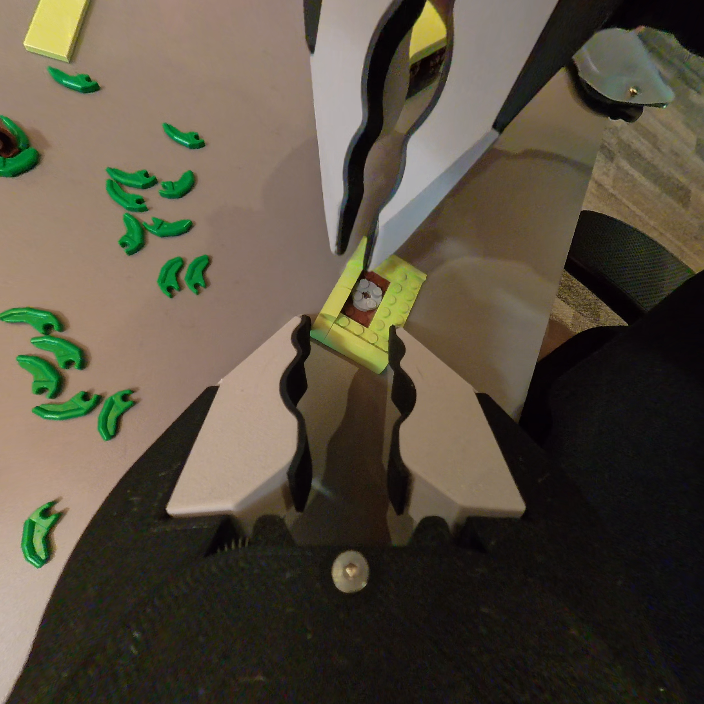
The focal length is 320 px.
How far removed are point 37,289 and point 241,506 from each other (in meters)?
0.131

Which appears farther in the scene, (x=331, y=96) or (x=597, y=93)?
(x=597, y=93)

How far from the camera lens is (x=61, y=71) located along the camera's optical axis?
6.00 inches

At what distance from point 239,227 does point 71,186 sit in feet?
0.227

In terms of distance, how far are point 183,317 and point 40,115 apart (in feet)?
0.363

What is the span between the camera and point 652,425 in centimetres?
12.3

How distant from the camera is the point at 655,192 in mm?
1549

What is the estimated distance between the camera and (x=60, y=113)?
0.147 meters

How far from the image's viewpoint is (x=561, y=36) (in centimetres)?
7.9

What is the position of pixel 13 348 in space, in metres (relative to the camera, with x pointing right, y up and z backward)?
(-0.125, 0.001, -0.118)

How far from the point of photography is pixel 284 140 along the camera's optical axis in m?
0.179

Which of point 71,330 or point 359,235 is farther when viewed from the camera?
point 359,235

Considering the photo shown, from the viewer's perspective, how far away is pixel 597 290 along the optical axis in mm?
269

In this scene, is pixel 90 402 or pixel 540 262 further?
pixel 540 262

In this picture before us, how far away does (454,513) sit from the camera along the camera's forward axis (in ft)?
0.207

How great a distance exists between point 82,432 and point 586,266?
34.1 cm

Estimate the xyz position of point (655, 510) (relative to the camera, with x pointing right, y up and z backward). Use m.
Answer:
(0.108, -0.057, -0.109)

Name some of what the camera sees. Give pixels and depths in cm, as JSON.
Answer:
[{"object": "tabletop", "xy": [233, 81], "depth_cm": 17.9}]
